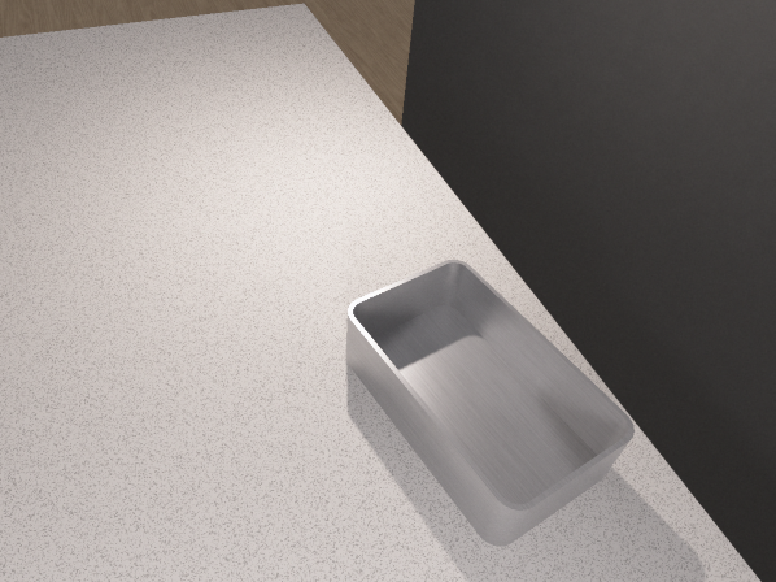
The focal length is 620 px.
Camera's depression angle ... 46 degrees
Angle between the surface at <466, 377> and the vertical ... 90 degrees
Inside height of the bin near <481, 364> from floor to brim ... 84 millimeters
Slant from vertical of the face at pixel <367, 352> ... 1 degree
